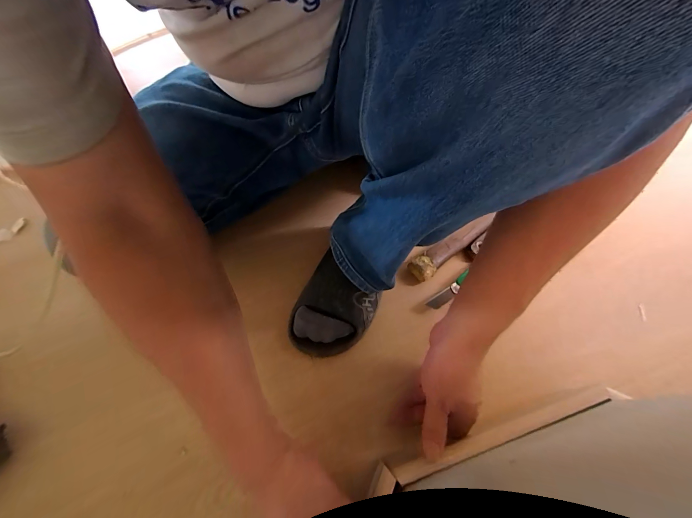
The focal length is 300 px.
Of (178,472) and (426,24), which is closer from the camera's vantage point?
(426,24)

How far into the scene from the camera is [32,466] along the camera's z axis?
39.0 cm

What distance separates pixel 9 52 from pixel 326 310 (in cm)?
34.0

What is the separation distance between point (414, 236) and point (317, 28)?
0.602 ft

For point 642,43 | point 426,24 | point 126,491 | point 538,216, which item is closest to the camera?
point 642,43

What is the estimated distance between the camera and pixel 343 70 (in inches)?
10.10

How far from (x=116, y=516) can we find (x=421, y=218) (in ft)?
1.52

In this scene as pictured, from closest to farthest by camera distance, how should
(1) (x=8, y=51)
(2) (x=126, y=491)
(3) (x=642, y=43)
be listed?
(3) (x=642, y=43), (1) (x=8, y=51), (2) (x=126, y=491)

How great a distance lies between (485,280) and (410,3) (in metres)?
0.23

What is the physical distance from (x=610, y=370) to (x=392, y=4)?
1.699 feet

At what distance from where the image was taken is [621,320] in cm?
45.4

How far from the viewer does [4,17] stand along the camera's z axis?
0.14m

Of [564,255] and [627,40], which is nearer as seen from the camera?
[627,40]

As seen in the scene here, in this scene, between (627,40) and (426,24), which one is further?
(426,24)

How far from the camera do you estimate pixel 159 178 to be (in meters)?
0.25

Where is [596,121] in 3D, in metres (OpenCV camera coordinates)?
(0.091, -0.050, 0.109)

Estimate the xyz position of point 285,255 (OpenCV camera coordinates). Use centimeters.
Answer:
(-10.1, -0.5, 50.2)

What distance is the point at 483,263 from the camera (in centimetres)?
29.9

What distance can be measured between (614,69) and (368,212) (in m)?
0.22

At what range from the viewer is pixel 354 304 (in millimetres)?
410

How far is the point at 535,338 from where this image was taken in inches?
17.58

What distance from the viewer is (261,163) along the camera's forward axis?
40.9 cm

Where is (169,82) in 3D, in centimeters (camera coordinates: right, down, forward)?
(-23.0, -23.0, 39.0)
